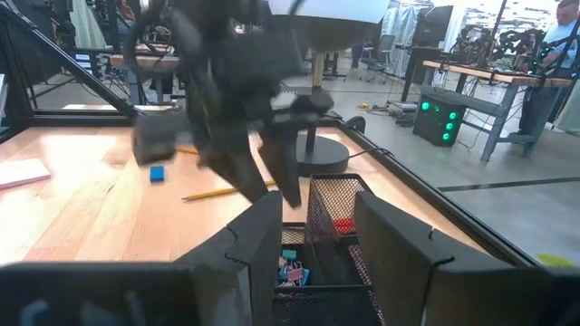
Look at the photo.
<question>Suppose a sheet of paper hides the photo's left half. Would most of the small blue eraser at pixel 158,173 be hidden? Return JSON.</question>
<answer>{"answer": "yes"}</answer>
<question>Pushing the small blue eraser at pixel 158,173 rightward: does that bring it nearer the image centre? Return JSON.</question>
<answer>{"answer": "yes"}</answer>
